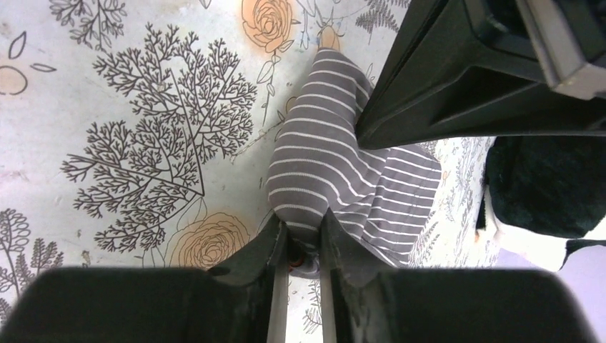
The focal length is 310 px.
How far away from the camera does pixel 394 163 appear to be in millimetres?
179

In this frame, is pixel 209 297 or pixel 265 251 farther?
pixel 265 251

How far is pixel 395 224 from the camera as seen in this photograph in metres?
0.188

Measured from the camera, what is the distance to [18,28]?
80 mm

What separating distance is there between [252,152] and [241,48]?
0.144 feet

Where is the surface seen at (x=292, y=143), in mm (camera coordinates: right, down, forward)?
(-6, -14, 132)

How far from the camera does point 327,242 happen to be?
0.106 meters

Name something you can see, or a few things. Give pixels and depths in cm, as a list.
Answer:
- underwear [322, 151]: 13.1 cm

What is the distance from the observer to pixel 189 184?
0.122 meters

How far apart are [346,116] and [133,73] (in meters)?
0.085

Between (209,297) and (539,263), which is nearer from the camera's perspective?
(209,297)

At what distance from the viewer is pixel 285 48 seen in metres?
0.140

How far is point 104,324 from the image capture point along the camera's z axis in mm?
31

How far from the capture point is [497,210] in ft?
1.262

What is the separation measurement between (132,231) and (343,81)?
108 millimetres

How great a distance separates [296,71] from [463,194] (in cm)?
28.6

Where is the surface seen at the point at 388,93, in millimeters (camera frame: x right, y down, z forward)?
(30, -30, 114)

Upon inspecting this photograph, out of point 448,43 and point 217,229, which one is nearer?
point 448,43
